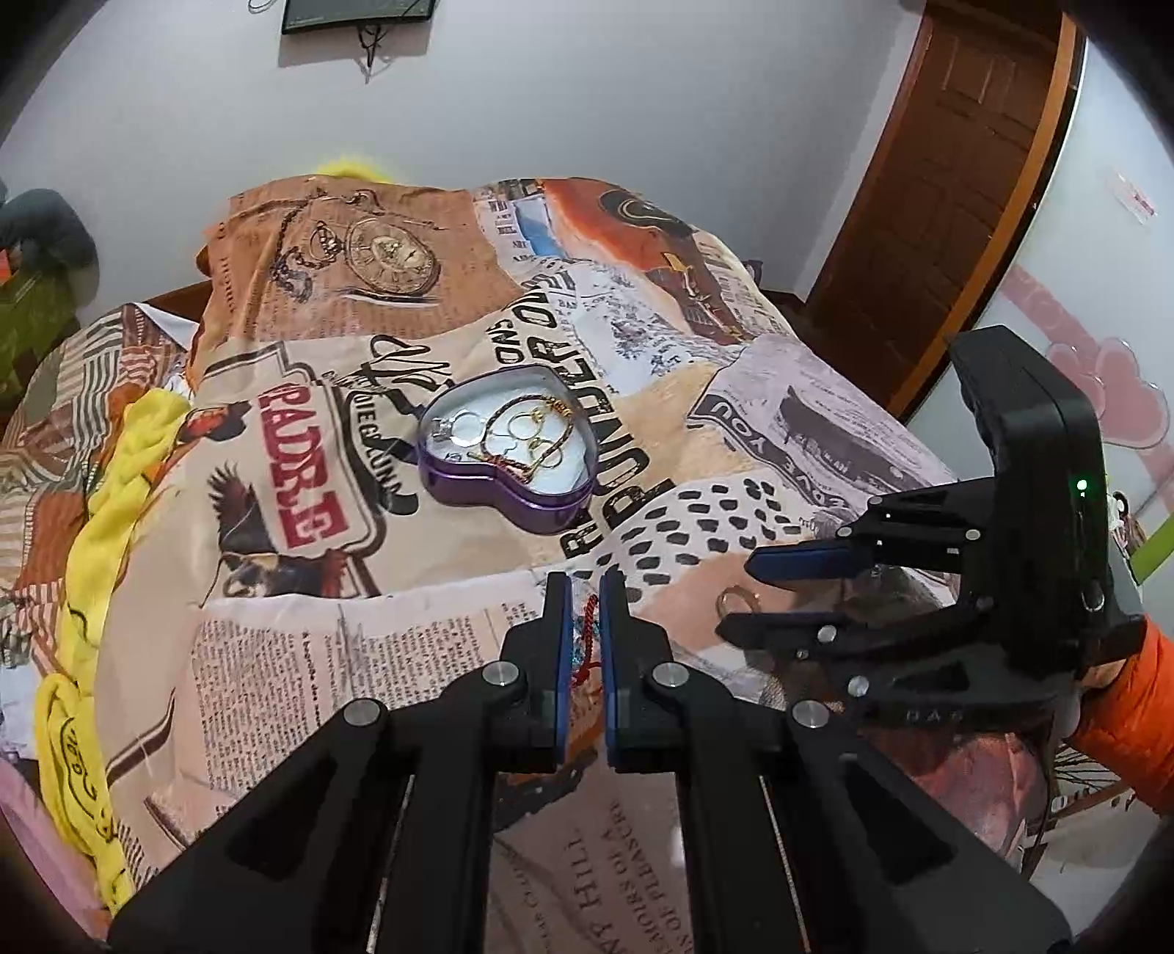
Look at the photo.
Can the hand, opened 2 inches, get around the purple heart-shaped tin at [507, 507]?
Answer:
No.
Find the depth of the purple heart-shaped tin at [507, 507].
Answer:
9.4 inches.
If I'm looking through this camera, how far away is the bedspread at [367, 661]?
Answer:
6.7 inches.
